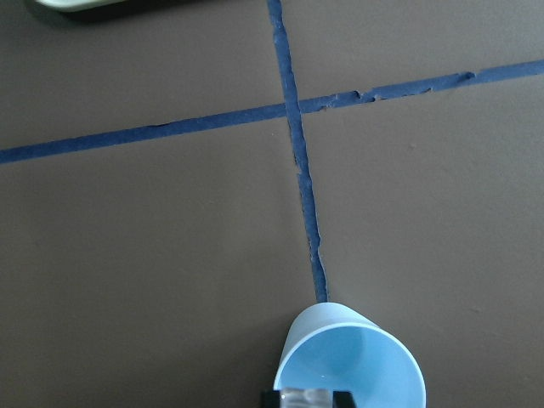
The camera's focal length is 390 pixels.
depth from camera for the spot at pixel (329, 203)
(A) 11 in (B) 52 in (C) 24 in
(A) 11 in
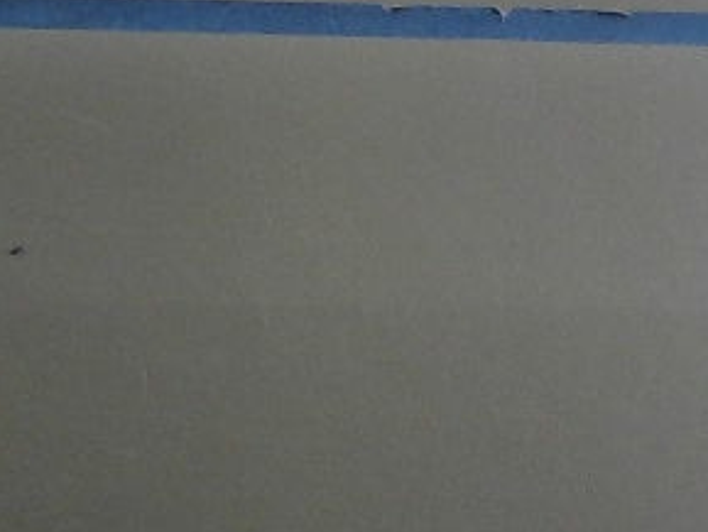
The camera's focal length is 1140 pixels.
depth from camera for the spot at pixel (349, 449)
(A) 6 in (B) 12 in (C) 18 in (D) 8 in
(B) 12 in
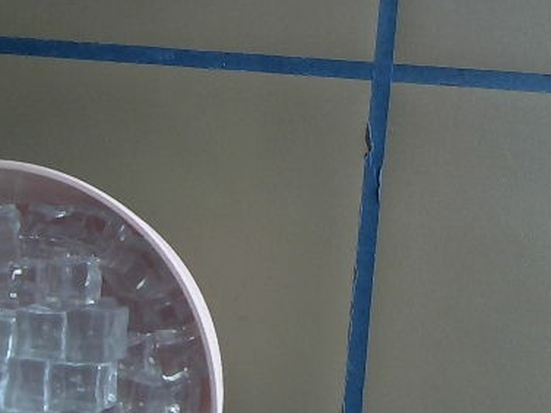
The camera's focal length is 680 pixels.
depth from camera for the spot at pixel (361, 410)
(A) 14 in (B) 8 in
(A) 14 in
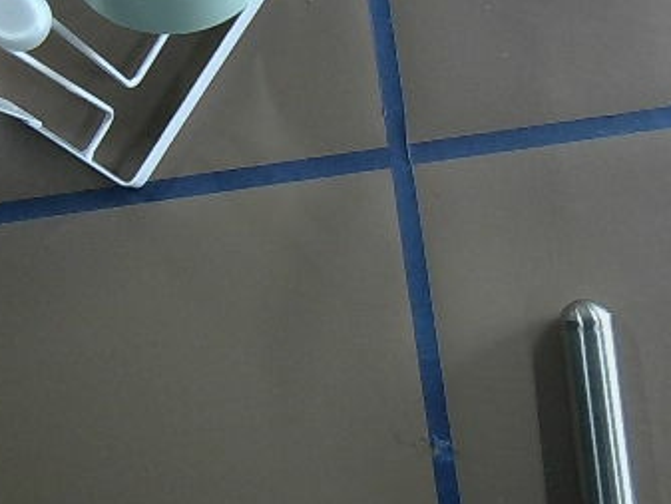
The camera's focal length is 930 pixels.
depth from camera for the spot at pixel (335, 158)
(A) 17 in (B) 26 in (C) 7 in (D) 11 in
(A) 17 in
